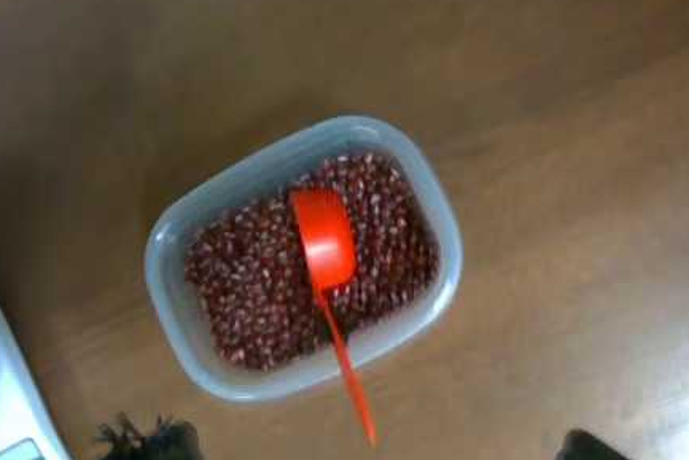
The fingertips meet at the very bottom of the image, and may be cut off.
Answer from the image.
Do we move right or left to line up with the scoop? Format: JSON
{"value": "left"}
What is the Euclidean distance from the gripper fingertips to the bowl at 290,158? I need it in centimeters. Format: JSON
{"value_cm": 20.2}
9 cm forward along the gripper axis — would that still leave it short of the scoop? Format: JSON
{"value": true}
